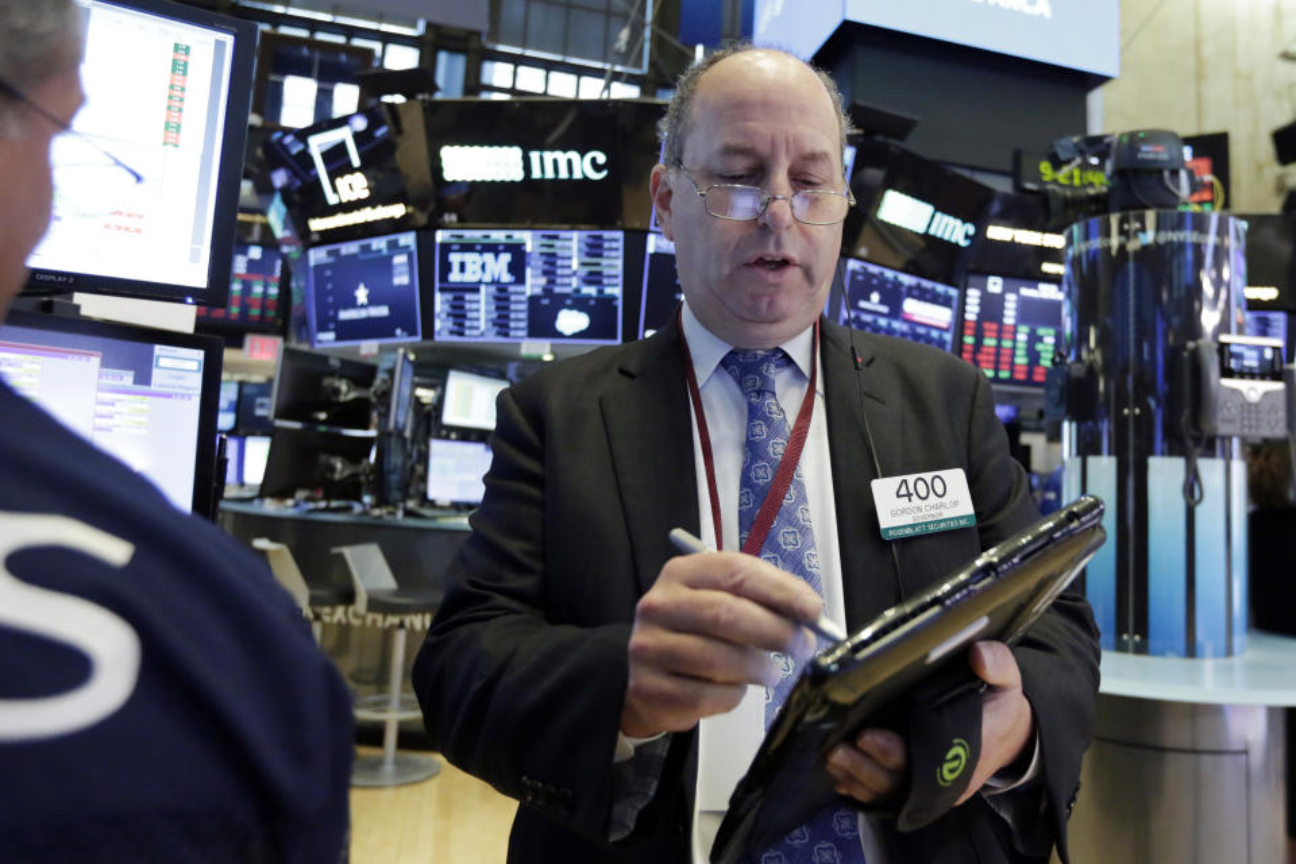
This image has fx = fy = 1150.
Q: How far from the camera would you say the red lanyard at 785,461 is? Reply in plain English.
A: Along the camera's viewing axis, the red lanyard at 785,461 is 104.7cm out.
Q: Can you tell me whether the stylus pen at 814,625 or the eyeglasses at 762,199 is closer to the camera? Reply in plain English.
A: Of the eyeglasses at 762,199 and the stylus pen at 814,625, the one nearer the lens is the stylus pen.
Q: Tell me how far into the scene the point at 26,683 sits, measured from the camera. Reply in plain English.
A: Along the camera's viewing axis, the point at 26,683 is 49.5cm out.
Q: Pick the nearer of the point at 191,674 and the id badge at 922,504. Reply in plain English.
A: The nearer to the camera, of the point at 191,674 and the id badge at 922,504, is the point at 191,674.
